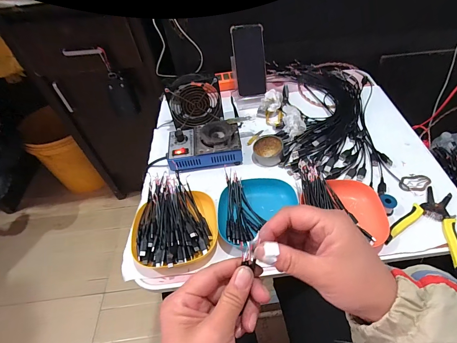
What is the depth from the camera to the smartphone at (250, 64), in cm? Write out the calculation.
Edges: (246, 24), (250, 96)
Physical size across the view ≈ 18.1 cm
Size in pixels = √((250 - 246)² + (96 - 24)²) = 72 px
Focal length ≈ 280 px
Depth = focal length × physical size / size in pixels = 280 × 18.1 / 72 = 70.4 cm
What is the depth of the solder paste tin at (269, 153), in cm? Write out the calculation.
Edges: (267, 135), (267, 167)
Physical size across the view ≈ 6.9 cm
Size in pixels = 167 - 135 = 32 px
Depth = focal length × physical size / size in pixels = 280 × 6.9 / 32 = 60.4 cm
